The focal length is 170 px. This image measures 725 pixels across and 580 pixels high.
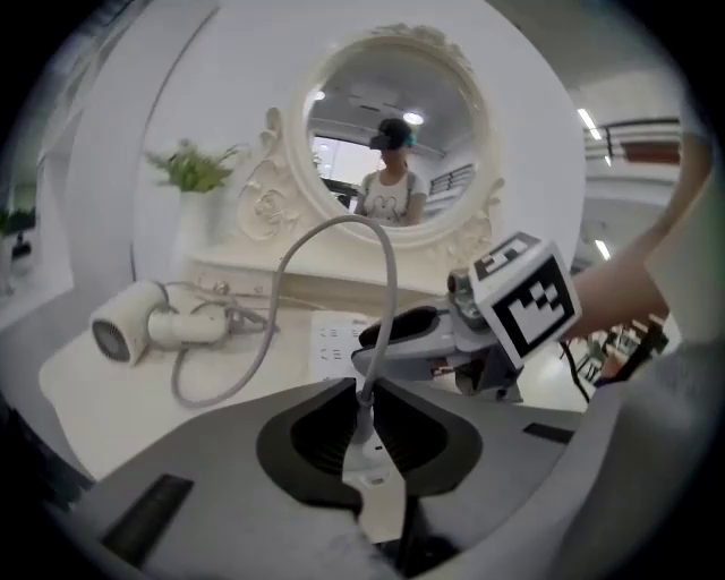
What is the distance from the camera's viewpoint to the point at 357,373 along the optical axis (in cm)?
16.6

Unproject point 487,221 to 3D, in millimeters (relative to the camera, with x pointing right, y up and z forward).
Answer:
(339, 189, 383)

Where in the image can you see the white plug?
(368,436)

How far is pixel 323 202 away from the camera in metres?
0.330

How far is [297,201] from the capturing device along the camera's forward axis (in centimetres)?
33.1

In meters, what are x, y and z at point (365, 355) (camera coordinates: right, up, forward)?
(0.003, -0.060, 0.153)

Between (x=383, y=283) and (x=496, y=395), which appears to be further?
(x=383, y=283)

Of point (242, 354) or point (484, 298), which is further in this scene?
point (242, 354)

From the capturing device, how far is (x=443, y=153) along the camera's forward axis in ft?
12.287

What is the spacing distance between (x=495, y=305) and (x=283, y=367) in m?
0.212

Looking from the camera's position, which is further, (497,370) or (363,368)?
(363,368)

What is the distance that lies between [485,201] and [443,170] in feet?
16.972

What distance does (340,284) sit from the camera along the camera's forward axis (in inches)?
14.71

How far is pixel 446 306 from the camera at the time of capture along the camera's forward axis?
0.522 ft

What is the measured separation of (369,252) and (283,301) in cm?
21.3

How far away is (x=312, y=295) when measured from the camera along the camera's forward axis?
0.375 metres

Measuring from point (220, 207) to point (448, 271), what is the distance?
0.607 meters

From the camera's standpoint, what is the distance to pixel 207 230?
1.088 feet
